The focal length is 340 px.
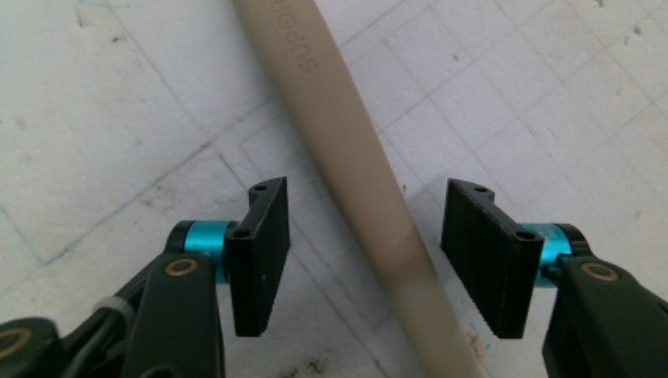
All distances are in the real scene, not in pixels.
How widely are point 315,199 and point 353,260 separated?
22 millimetres

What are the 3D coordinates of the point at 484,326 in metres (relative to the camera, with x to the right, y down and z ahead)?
(0.047, 0.043, 0.104)

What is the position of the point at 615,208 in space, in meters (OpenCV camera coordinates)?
(0.091, 0.007, 0.109)

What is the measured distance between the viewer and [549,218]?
0.108 m

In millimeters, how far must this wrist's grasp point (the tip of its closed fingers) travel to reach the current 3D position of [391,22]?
62

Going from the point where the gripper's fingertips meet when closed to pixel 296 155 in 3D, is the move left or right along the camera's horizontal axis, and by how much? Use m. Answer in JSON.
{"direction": "left", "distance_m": 0.022}

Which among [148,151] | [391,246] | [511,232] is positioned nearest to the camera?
[511,232]

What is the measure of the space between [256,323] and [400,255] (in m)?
0.039

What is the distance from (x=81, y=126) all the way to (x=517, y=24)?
0.482 feet

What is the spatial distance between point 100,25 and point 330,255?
106 mm

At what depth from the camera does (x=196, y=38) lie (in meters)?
0.111

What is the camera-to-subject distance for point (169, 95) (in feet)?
0.358

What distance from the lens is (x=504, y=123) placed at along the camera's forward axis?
111 mm

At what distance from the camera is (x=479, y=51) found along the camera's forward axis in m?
0.113

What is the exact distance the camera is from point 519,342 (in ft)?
0.341

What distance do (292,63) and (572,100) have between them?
0.305 ft

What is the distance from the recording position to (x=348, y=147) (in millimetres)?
88

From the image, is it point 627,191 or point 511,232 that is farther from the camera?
point 627,191

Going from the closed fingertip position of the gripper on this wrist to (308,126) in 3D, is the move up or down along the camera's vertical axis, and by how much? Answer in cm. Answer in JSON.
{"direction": "up", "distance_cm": 2.3}

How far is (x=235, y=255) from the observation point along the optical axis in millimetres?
66

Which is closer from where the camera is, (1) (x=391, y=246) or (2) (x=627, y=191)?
(1) (x=391, y=246)

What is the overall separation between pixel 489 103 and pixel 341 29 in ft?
0.179

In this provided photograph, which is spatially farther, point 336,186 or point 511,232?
point 336,186

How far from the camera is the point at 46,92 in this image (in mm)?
108

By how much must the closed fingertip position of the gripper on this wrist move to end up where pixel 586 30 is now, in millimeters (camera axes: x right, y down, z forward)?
(75, -60, 2)

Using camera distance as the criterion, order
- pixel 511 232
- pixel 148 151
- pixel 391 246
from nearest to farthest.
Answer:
pixel 511 232 < pixel 391 246 < pixel 148 151

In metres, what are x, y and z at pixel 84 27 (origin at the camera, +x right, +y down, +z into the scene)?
(-0.081, -0.053, 0.111)
